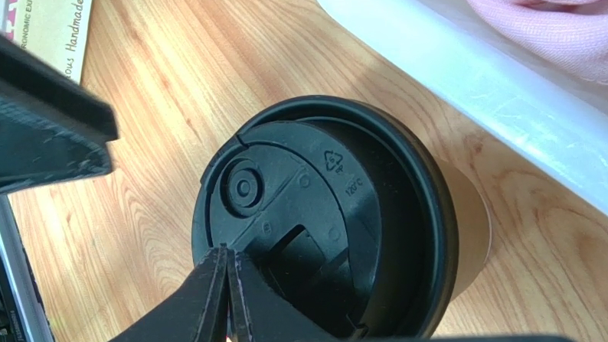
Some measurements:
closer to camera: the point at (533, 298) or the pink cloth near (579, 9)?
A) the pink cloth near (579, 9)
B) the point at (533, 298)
A
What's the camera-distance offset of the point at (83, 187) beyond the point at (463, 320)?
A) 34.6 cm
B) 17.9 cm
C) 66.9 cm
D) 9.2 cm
B
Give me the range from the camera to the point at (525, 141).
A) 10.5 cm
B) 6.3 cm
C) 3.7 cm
A
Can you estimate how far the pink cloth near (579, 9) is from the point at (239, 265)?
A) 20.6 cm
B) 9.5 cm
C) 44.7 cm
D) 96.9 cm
B
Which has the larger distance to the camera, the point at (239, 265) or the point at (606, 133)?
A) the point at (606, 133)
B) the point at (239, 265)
B
